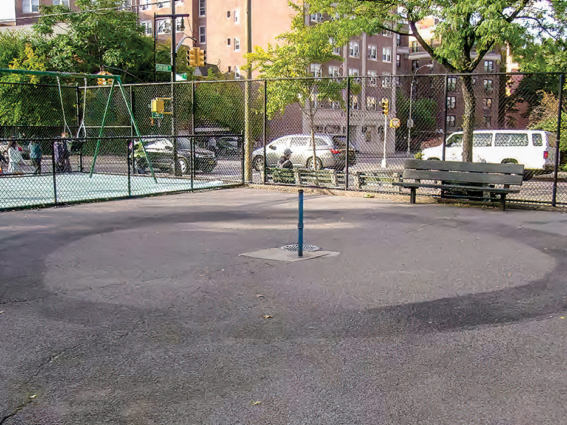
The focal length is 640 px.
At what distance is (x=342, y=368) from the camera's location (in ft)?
15.4

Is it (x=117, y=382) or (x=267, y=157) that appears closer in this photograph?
(x=117, y=382)

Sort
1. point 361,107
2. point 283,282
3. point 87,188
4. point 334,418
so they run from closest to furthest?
point 334,418 → point 283,282 → point 87,188 → point 361,107

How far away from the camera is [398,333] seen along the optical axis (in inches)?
217

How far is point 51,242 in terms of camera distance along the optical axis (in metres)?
9.75

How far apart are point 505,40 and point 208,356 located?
46.3ft

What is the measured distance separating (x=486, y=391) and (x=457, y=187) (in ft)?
34.5

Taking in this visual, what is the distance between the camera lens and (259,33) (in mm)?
54929

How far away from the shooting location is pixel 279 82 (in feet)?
89.6

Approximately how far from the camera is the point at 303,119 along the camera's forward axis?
158 feet

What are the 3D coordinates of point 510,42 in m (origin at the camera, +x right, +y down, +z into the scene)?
(5.78, -4.33, 16.38)

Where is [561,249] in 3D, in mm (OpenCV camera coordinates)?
(4109, 544, 9510)

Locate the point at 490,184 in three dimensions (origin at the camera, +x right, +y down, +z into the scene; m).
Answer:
(4.77, -0.64, 14.80)

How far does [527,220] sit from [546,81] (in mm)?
46245

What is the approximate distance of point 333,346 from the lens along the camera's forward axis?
5.16m

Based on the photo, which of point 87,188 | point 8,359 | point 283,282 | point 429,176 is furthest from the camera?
point 87,188

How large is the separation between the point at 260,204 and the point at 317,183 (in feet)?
11.5

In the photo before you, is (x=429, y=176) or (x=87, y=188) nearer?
(x=429, y=176)

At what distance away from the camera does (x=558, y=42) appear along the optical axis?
16.9 meters

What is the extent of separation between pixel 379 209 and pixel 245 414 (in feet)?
34.4

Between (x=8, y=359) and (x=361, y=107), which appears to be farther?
(x=361, y=107)

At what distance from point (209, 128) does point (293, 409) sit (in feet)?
141

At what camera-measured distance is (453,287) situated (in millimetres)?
7129
